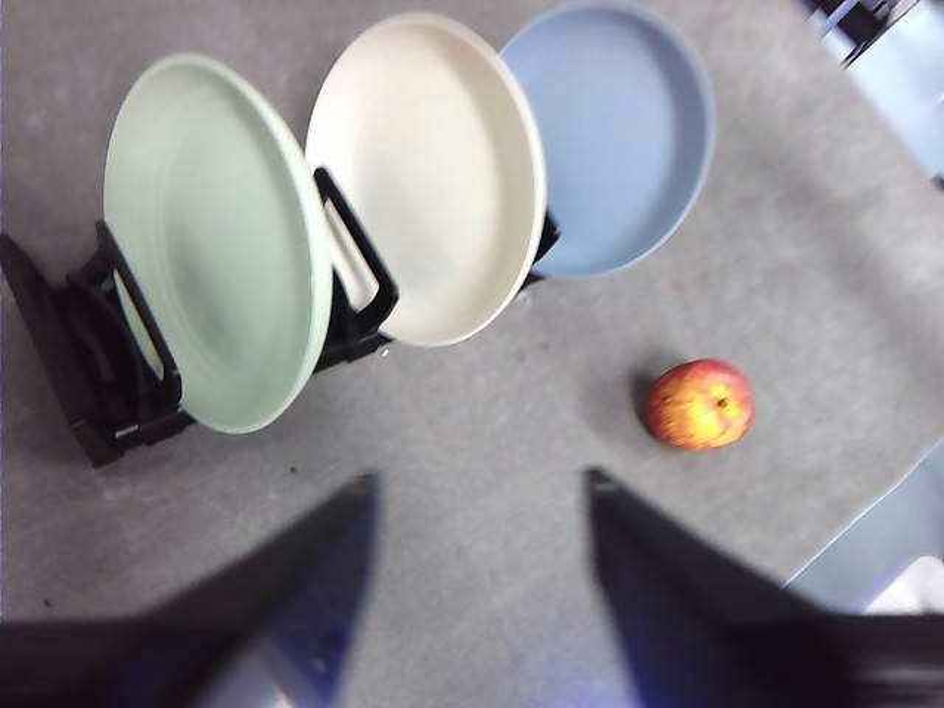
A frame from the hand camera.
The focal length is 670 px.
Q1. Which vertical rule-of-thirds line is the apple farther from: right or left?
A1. left

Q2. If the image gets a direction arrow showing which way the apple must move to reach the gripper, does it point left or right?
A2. left

